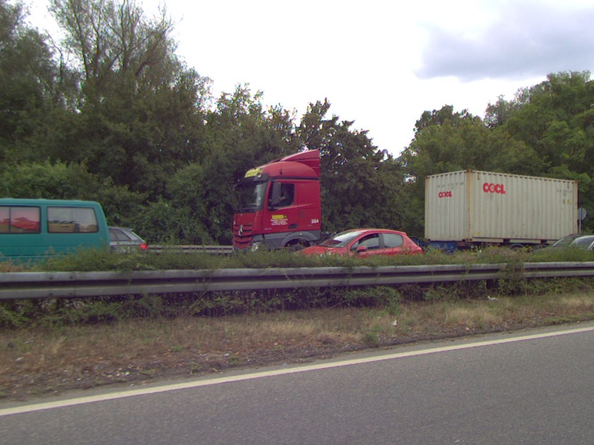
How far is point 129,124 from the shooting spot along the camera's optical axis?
1109 inches

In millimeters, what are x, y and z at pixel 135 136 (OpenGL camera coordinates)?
(-8432, 4314, -26677)

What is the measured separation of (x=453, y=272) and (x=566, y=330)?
251cm

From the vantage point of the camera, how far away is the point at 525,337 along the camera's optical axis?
674 cm

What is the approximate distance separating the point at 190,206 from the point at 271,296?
18498mm

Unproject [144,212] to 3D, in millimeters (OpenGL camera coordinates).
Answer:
(-7139, 444, -23943)

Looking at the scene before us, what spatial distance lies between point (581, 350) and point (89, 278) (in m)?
6.04

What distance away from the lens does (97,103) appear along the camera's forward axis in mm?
27245

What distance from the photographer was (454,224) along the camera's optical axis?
19641 millimetres

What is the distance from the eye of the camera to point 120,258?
6579 millimetres

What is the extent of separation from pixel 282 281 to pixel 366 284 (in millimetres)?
1685

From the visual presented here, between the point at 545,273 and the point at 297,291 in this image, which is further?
the point at 545,273

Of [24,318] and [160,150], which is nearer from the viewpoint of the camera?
[24,318]

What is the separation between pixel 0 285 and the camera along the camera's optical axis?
230 inches

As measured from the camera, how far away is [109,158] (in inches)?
1030

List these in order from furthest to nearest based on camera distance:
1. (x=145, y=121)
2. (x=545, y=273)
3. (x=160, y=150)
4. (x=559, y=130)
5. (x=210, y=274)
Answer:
(x=559, y=130), (x=160, y=150), (x=145, y=121), (x=545, y=273), (x=210, y=274)

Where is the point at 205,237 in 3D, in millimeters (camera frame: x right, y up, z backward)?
(-4484, -677, -25097)

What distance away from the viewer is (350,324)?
6.88 meters

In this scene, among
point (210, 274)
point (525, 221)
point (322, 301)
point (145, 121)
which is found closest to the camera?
point (210, 274)

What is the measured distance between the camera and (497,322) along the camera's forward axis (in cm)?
728

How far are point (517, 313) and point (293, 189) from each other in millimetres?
9088

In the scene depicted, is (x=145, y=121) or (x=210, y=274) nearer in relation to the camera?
(x=210, y=274)

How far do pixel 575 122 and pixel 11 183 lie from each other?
3899 centimetres
